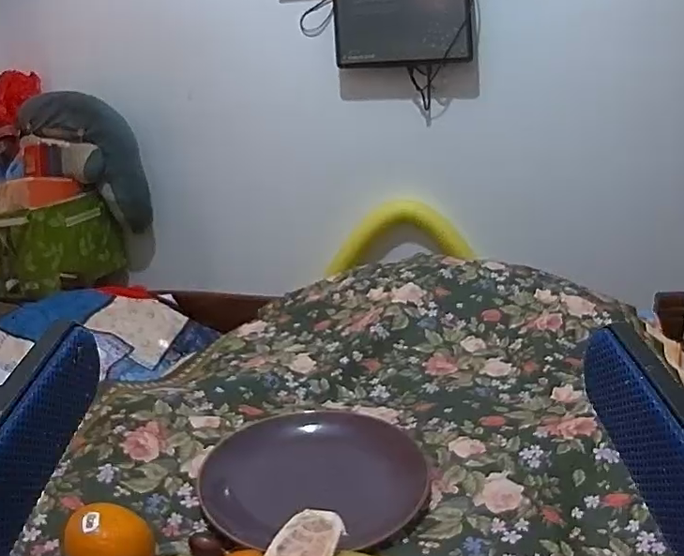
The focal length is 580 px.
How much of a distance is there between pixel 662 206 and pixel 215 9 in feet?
5.047

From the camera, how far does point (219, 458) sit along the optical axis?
0.506m

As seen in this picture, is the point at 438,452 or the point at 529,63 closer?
the point at 438,452

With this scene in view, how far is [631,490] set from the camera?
0.439 m

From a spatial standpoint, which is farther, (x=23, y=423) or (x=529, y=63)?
(x=529, y=63)

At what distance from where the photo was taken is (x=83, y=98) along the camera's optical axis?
175.2 centimetres

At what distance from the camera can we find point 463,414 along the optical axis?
590mm

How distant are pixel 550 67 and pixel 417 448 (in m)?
1.349

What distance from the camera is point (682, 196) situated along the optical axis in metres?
1.524

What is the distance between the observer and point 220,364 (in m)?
0.824

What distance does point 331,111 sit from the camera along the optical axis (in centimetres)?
170.6

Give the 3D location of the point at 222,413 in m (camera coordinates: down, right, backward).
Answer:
(0.151, -0.127, -0.614)

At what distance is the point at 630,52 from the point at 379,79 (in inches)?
29.71

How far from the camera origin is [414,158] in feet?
5.560

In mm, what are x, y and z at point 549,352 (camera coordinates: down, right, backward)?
(102, 262, -708)

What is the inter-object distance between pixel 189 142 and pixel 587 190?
1.284 meters

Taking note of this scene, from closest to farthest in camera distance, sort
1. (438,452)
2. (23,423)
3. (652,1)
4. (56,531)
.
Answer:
1. (23,423)
2. (56,531)
3. (438,452)
4. (652,1)
